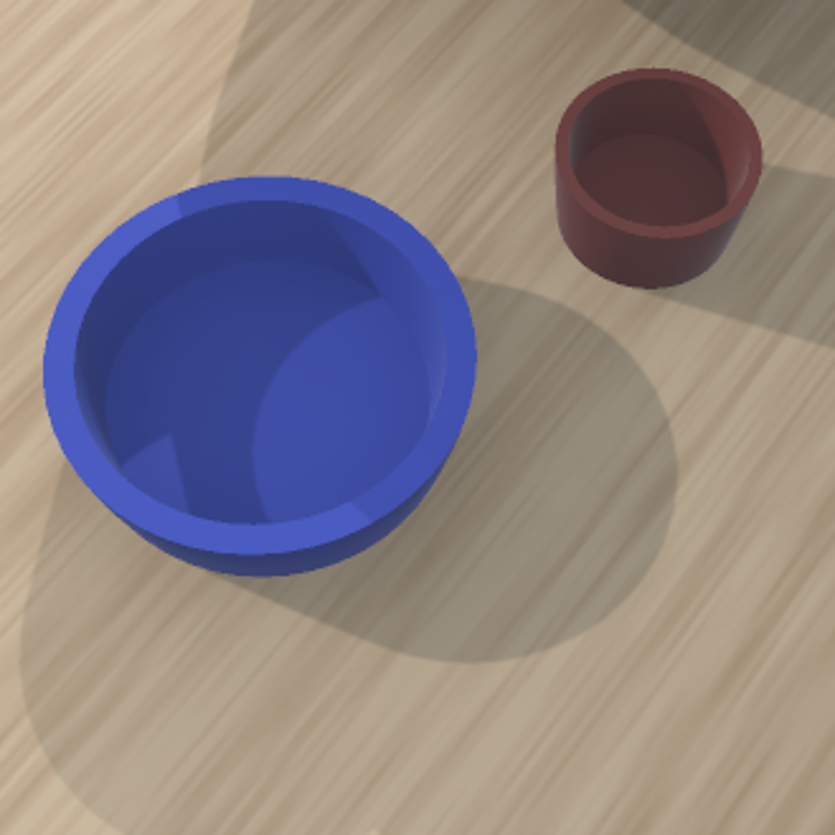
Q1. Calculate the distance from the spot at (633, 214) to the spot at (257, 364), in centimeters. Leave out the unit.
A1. 7.2

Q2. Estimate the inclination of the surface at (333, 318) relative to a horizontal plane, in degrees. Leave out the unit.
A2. 0

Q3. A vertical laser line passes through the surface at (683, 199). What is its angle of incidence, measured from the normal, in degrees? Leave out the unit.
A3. 0

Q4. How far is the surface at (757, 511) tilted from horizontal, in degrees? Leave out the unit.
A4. 0

